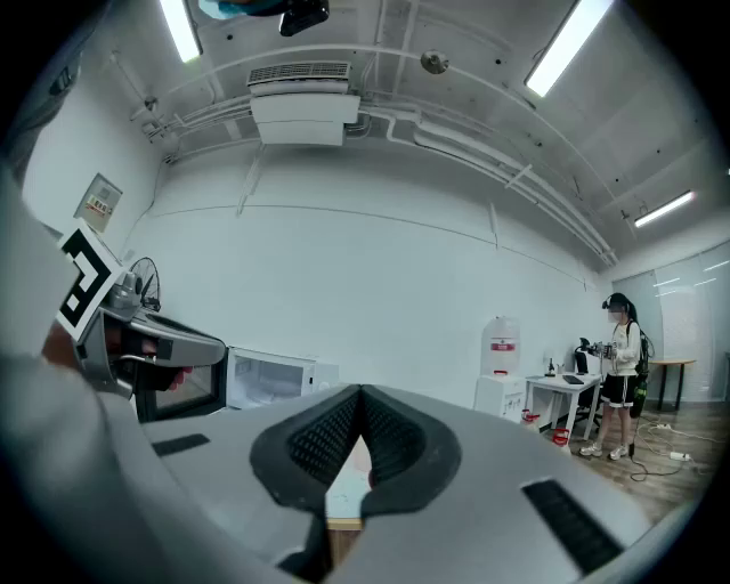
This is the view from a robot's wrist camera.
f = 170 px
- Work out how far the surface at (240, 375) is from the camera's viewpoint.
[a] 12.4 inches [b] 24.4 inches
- b
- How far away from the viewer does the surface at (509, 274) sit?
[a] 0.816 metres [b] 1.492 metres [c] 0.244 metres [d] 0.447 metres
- b
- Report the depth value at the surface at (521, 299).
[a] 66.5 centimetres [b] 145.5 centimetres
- b
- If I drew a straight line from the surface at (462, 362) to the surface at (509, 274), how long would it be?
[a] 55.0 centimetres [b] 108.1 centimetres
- b
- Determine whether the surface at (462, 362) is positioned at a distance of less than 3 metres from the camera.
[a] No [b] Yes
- b
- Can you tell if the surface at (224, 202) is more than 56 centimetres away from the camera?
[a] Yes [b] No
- a
